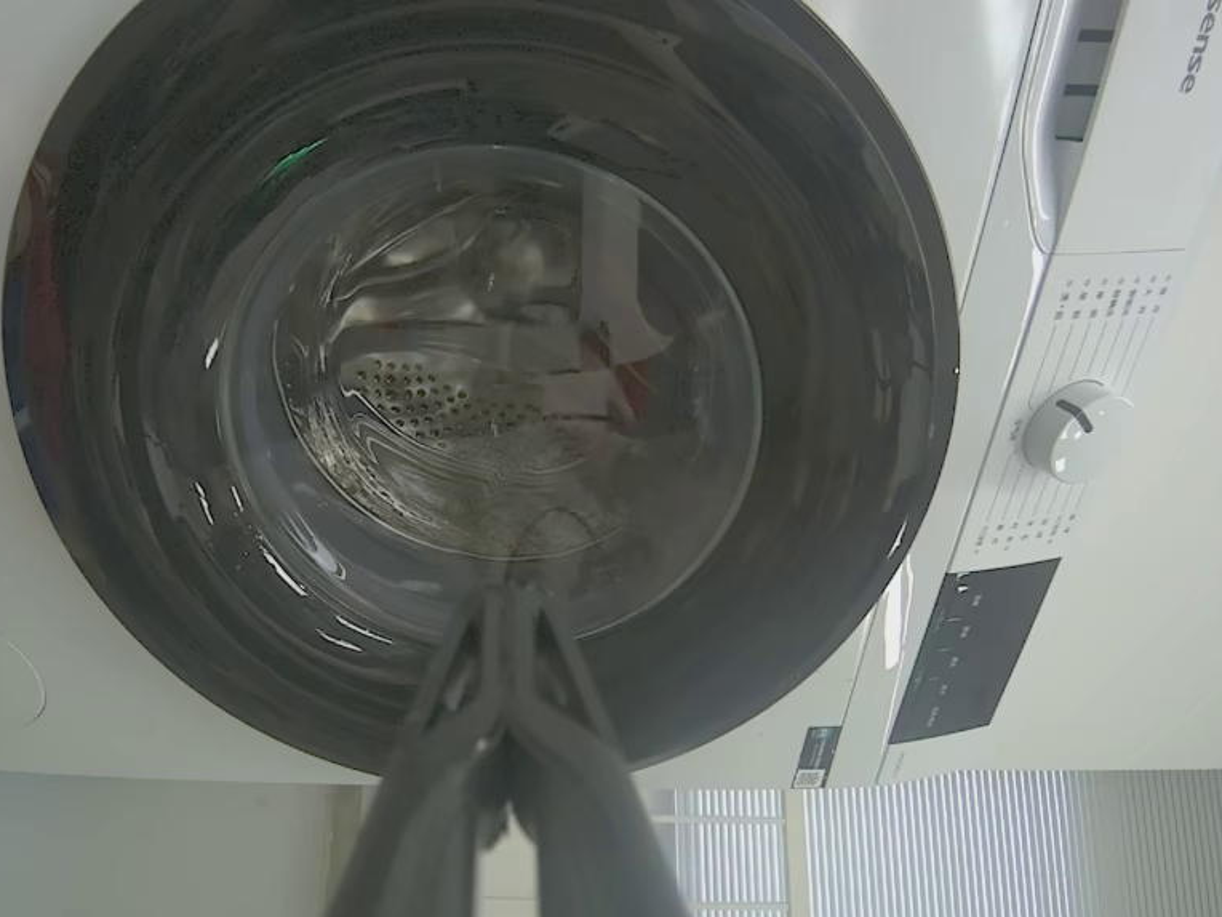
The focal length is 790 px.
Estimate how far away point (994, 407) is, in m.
0.447
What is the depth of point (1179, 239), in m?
0.404
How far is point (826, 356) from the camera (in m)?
0.405
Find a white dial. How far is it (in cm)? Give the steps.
Location: (1075, 434)
Edge pixels: (1052, 474), (1103, 387)
Size in pixels = sqrt((1103 - 1052)^2 + (474 - 387)^2) = 101 px
Real size ≈ 5.7 cm
Depth = focal length * real size / size in pixels = 790 * 5.7 / 101 = 44.6 cm
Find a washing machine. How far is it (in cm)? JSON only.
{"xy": [634, 301], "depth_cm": 43.4}
